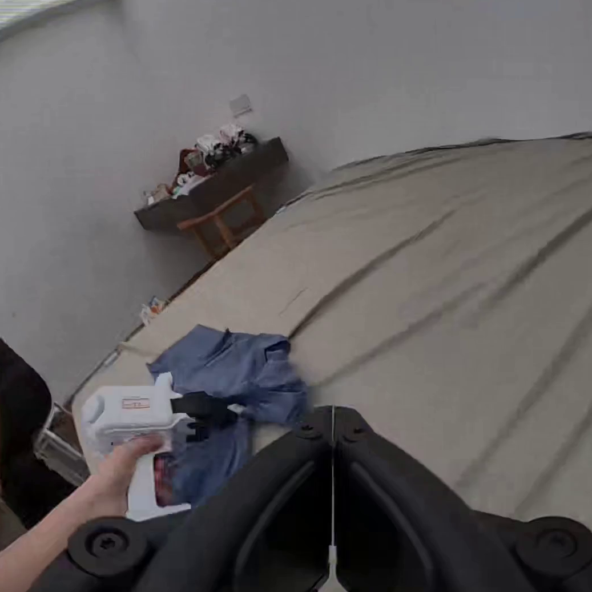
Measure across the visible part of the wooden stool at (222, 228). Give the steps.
Real size ≈ 37.3 cm
Endpoints: (198, 241), (260, 208)
Size in the image = √((260 − 198)² + (241 − 208)²) = 70 px
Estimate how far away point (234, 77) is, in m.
1.48
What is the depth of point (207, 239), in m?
1.60
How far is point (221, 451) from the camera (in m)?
0.41
